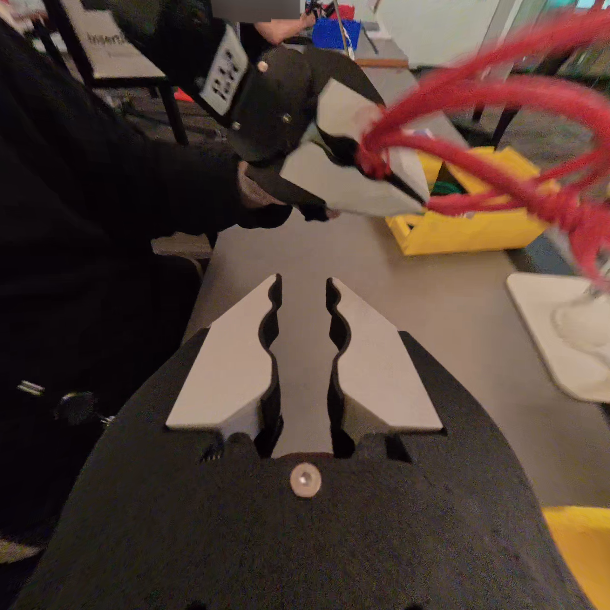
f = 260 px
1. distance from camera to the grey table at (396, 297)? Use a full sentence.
The grey table at (396, 297) sits 0.438 metres from the camera.
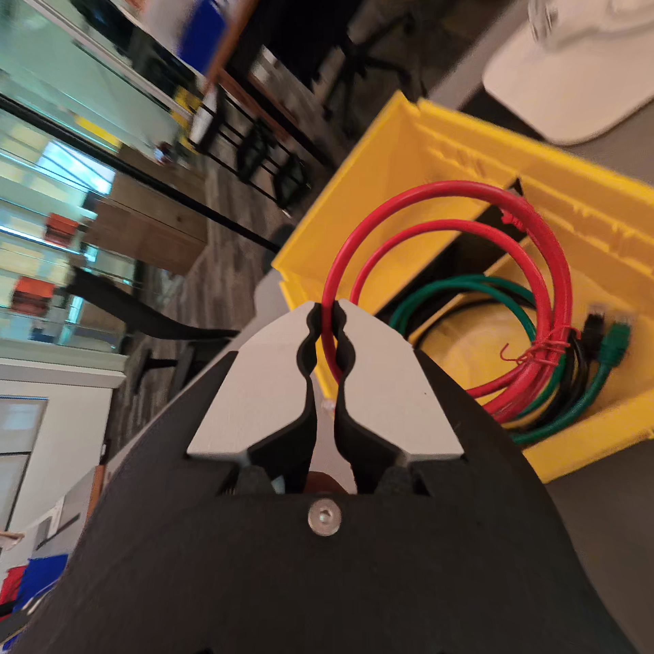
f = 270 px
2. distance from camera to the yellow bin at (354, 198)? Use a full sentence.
The yellow bin at (354, 198) sits 0.302 metres from the camera.
